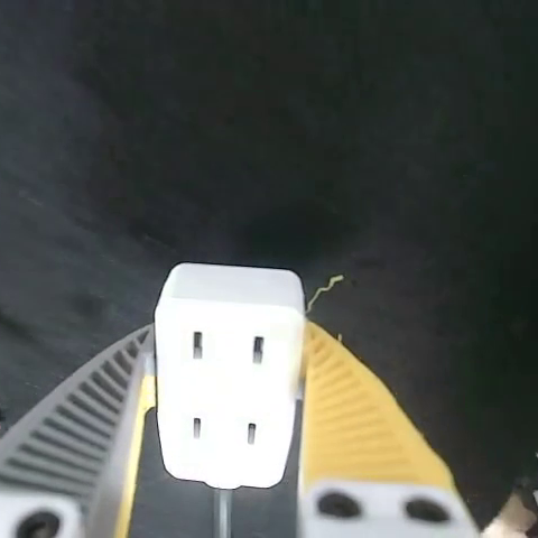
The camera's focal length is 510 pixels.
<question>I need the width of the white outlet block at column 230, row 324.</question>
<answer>3.2 centimetres</answer>
